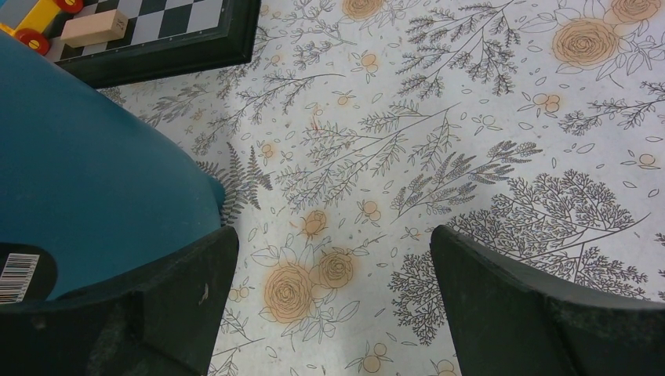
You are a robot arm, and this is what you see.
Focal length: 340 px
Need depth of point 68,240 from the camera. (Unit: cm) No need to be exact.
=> That's 15 cm.
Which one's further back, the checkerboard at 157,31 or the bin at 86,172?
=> The checkerboard, I'd say.
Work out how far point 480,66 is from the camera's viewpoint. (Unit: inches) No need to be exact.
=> Close to 10 in.
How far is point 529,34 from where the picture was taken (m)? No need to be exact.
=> That's 0.25 m.
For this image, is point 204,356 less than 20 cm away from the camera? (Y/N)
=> Y.
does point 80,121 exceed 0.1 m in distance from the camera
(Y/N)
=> Y.
